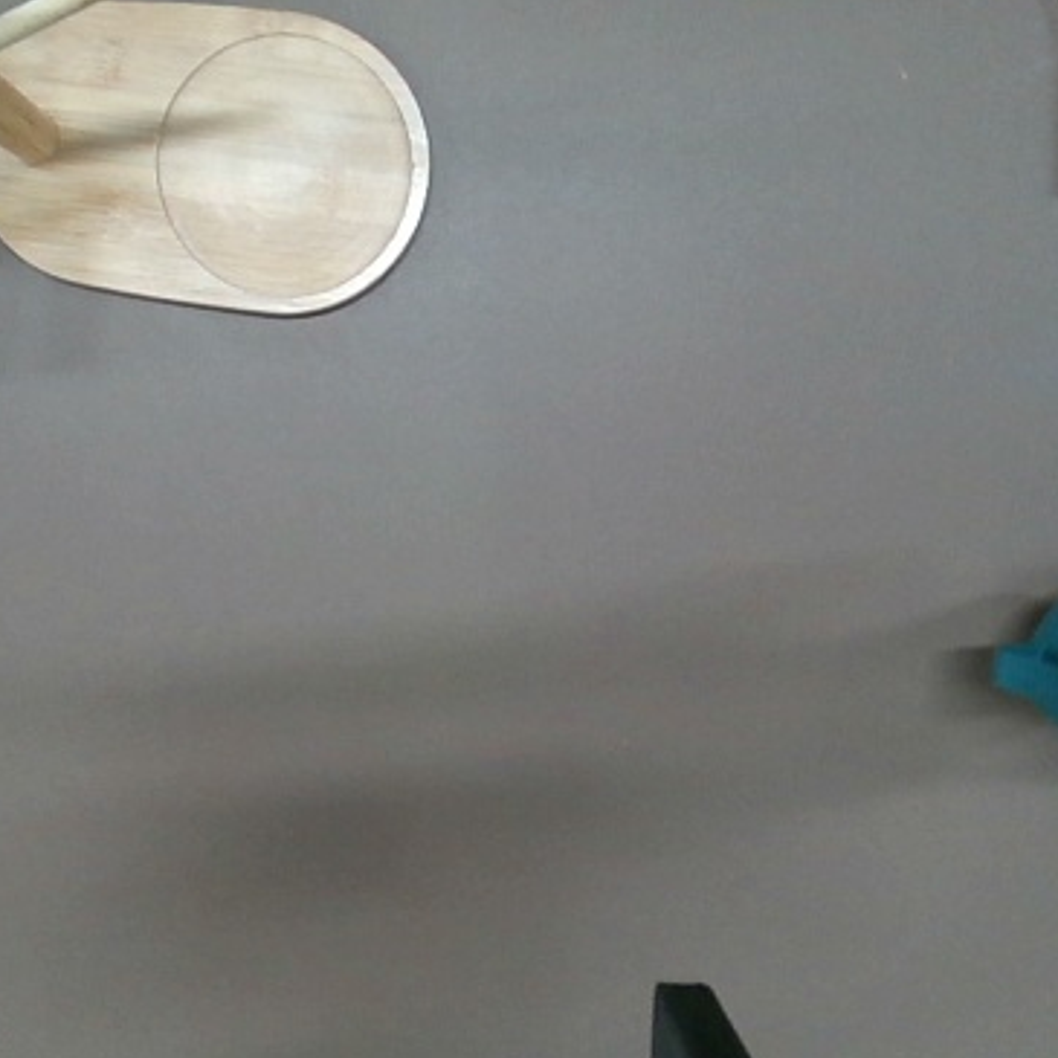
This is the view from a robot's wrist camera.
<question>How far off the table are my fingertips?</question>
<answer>~39.8 centimeters</answer>
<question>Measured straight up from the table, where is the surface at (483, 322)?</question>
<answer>~0.0 centimeters</answer>
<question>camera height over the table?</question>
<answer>~55.1 centimeters</answer>
